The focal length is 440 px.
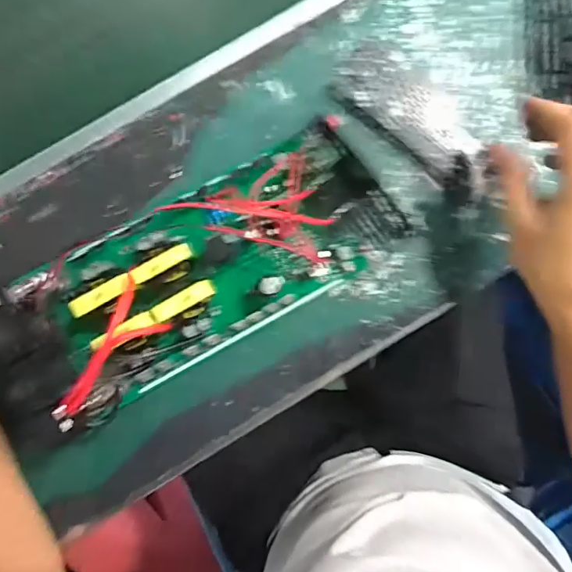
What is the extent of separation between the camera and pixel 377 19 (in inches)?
14.64

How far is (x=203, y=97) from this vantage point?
368mm

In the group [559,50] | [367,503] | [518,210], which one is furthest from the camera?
[367,503]

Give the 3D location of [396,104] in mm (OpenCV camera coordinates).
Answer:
(93, -153, 363)

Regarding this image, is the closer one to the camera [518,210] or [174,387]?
[518,210]

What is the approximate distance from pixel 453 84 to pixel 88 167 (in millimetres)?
320

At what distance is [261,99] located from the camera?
0.370 m

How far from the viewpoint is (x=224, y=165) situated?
37.5 cm

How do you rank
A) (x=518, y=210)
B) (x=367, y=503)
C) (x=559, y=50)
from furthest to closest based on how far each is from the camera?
(x=367, y=503)
(x=559, y=50)
(x=518, y=210)

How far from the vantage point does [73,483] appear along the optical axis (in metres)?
0.372

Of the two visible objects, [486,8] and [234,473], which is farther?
[234,473]

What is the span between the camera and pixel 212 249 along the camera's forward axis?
1.165 ft

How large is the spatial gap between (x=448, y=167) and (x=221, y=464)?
1.569ft

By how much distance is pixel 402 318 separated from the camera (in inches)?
14.75

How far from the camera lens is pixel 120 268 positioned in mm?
349

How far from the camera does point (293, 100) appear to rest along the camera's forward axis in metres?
0.368

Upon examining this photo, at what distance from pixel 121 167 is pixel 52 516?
0.940 ft

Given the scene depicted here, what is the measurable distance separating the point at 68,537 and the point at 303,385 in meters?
0.226

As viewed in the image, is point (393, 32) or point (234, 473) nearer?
point (393, 32)

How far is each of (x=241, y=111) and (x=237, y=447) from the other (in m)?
0.445

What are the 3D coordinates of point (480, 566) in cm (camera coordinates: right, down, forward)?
(15.6, 22.4, 36.5)

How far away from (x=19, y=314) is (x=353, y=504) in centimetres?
33.2

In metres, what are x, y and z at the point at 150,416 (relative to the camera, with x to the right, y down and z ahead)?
(-0.116, 0.111, 0.388)
